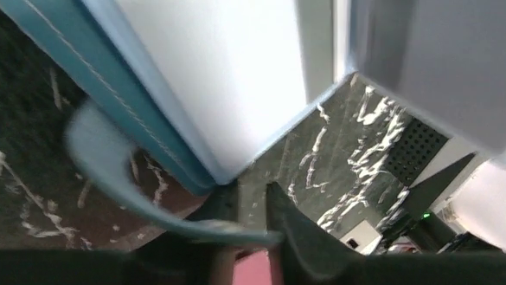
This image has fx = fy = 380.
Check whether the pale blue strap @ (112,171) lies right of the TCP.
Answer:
no
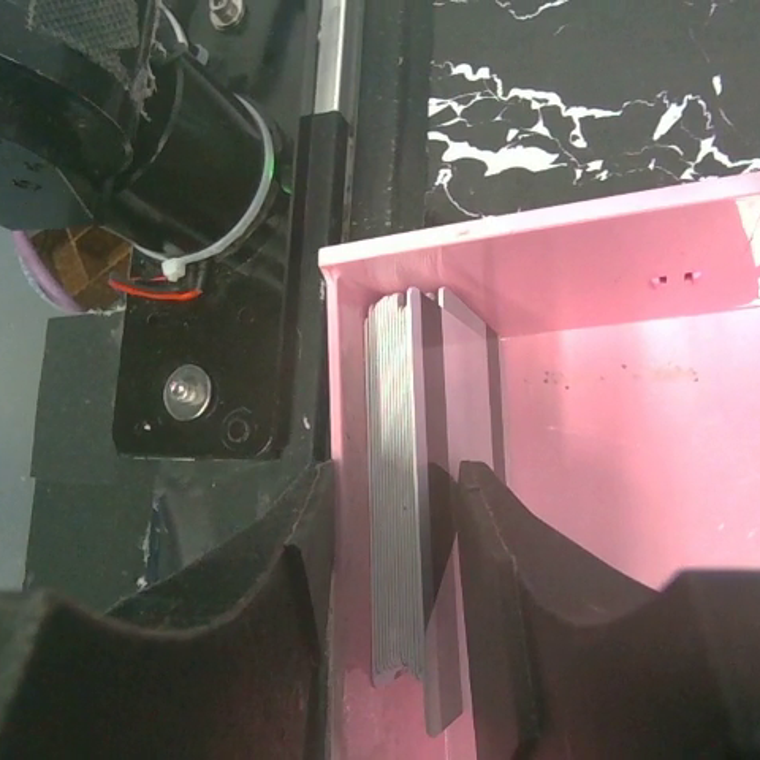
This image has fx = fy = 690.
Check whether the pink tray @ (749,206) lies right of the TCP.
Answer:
yes
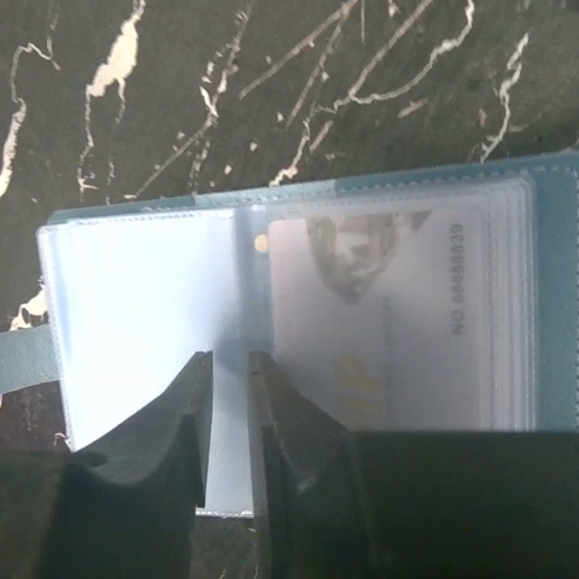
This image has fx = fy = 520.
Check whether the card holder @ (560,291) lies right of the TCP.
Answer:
yes
